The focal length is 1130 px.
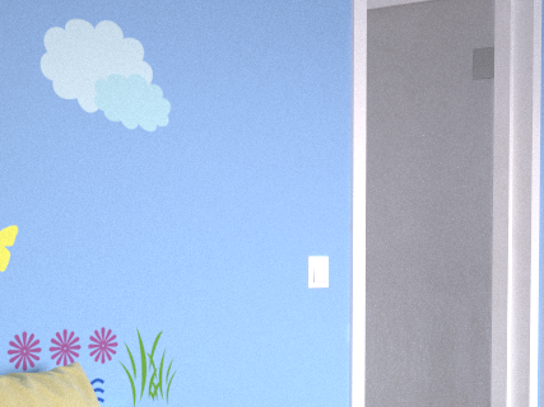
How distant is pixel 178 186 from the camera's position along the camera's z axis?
8.18ft

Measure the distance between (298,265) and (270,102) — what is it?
1.33 feet

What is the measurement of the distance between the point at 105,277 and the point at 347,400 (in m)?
0.89

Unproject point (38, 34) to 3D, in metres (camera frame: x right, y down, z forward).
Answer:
(-0.45, -0.32, 2.23)

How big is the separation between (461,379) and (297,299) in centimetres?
123

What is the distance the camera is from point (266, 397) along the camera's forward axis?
2.69 meters

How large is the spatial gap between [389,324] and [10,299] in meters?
2.06

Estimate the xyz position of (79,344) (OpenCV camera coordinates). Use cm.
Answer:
(-39, 28, 227)

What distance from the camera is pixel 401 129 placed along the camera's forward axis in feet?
13.1

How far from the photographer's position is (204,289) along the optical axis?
8.34ft

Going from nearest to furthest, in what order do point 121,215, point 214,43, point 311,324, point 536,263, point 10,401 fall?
point 10,401, point 121,215, point 214,43, point 311,324, point 536,263

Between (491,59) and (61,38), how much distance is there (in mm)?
1913

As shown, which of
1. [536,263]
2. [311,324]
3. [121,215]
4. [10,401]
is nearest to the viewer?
[10,401]

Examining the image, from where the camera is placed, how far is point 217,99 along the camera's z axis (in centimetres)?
259

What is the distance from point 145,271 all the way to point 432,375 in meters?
1.74

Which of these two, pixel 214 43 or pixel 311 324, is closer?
pixel 214 43

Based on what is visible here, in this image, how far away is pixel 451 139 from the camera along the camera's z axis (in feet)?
12.7

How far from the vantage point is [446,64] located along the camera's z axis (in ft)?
12.8

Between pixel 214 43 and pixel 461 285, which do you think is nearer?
pixel 214 43

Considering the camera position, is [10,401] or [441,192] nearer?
[10,401]

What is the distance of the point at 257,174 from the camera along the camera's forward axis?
2.69 metres

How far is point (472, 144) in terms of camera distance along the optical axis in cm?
382

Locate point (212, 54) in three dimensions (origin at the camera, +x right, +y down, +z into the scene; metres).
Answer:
(-0.13, -0.33, 2.59)
